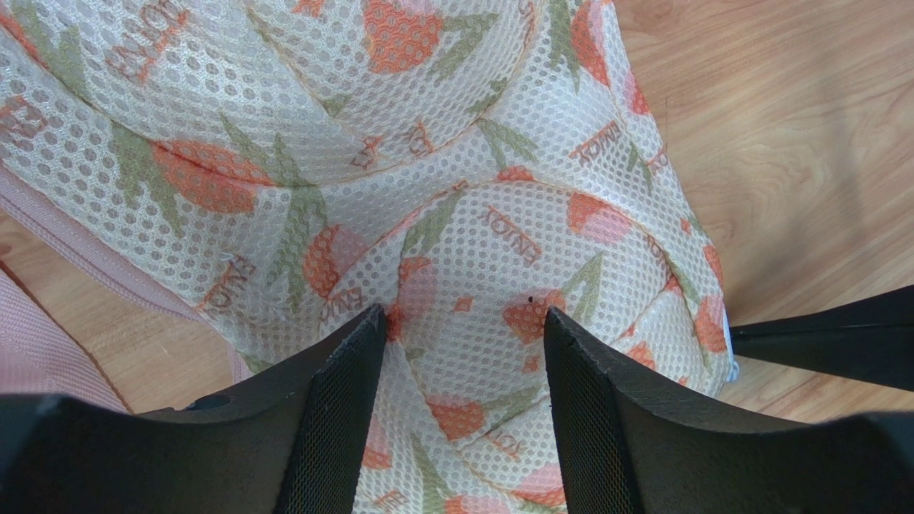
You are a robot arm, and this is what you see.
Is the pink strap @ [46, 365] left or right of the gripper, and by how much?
12.1 cm left
